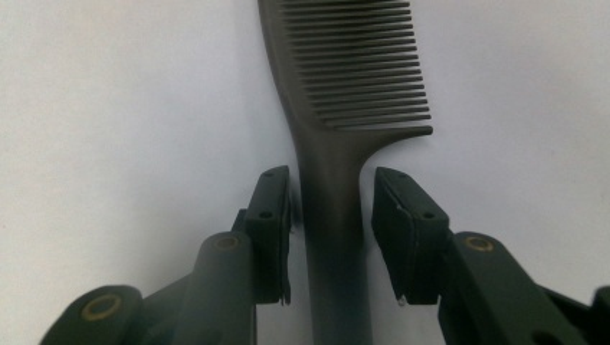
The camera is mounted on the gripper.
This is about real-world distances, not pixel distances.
Between the spot at (281, 125) and the spot at (472, 26), how far is it? 7.5 cm
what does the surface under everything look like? plain, smooth and whitish
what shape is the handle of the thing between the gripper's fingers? long and straight
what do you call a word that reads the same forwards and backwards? it's called a palindrome.
Depth estimate for the comb seen at (346, 92), please. 8.7 cm
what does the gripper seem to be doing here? getting ready to grasp a comb
